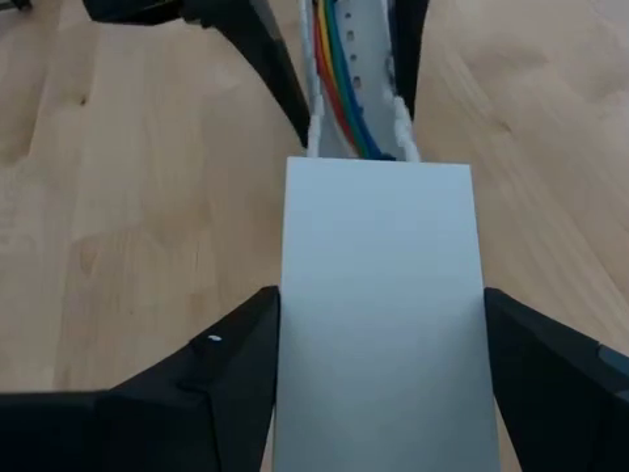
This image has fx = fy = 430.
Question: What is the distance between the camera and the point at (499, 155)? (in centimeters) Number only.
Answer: 20.3

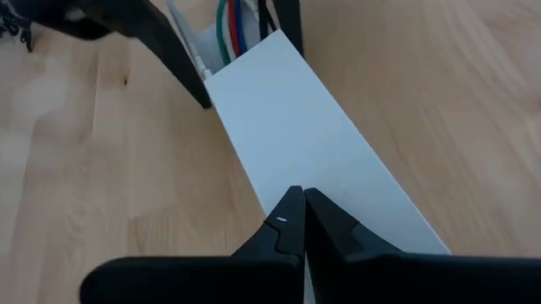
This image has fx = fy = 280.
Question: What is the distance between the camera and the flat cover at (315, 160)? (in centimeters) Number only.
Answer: 10.8

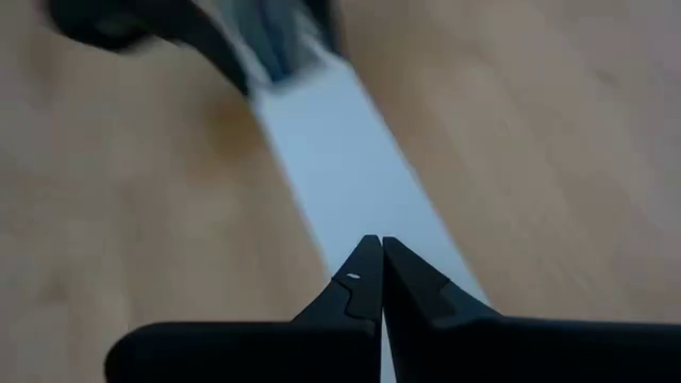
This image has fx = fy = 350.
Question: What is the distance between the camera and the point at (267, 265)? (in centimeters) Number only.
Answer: 20.7

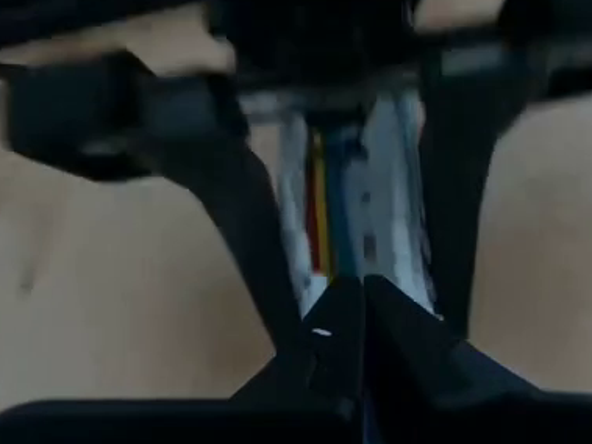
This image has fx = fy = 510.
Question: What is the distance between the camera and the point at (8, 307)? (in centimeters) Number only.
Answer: 22.5

